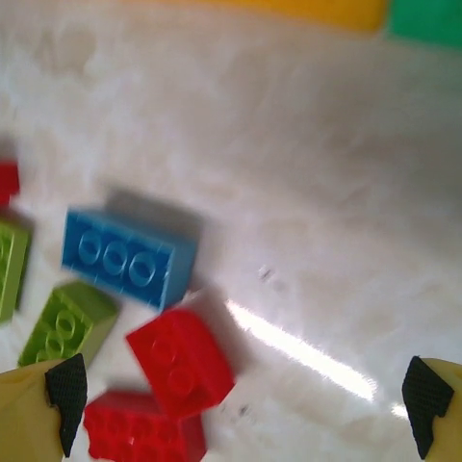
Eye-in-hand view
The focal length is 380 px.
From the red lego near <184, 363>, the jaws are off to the right as seen in the photo.
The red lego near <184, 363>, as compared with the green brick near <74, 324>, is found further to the right in the image.
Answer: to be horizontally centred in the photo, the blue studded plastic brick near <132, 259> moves right.
